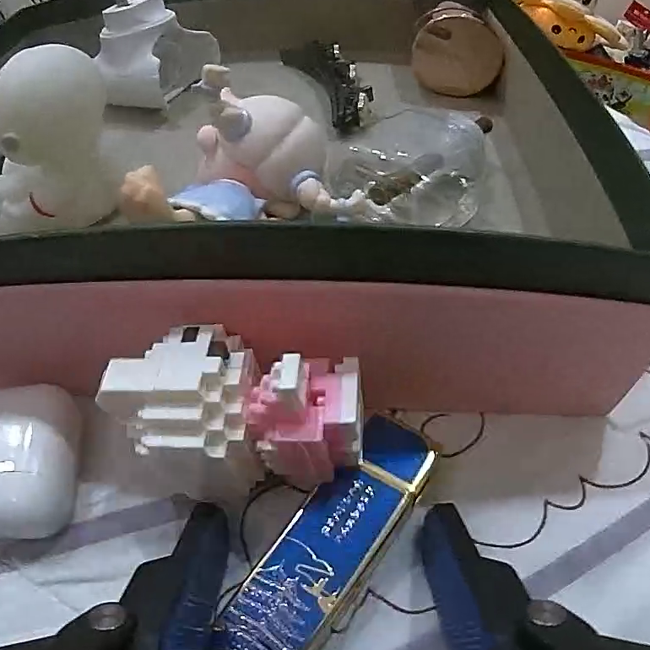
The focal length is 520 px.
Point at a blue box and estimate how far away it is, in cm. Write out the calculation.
Location: (311, 581)
Edge pixels: (273, 544), (354, 606)
Apparent span = √((354 − 273)² + (606 − 544)²) = 102 px
True span ≈ 2.2 cm
Depth = focal length × true span ÷ apparent span = 520 × 2.2 ÷ 102 = 11.2 cm
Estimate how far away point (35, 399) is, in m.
0.122
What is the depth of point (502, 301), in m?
0.098
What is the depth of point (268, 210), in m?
0.150
